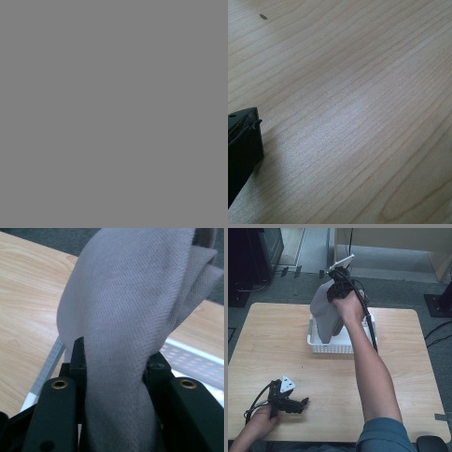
So how far away from us is point x=157, y=390 in this picture? No need to be exact. 81 millimetres
What's the camera's distance to the cloth at x=135, y=307? No need to be exact. 79 millimetres
What's the depth to point x=109, y=277? No need to be exact. 89 millimetres
What depth does the camera see point x=83, y=352 at? No need to be exact. 91 millimetres
Depth of point x=19, y=327 from the viewer? No need to be exact. 343 millimetres
I need to know: is point x=36, y=302 over 200 millimetres from the camera? yes
Give me the range from the camera to point x=0, y=344. No need to be exact. 337 millimetres
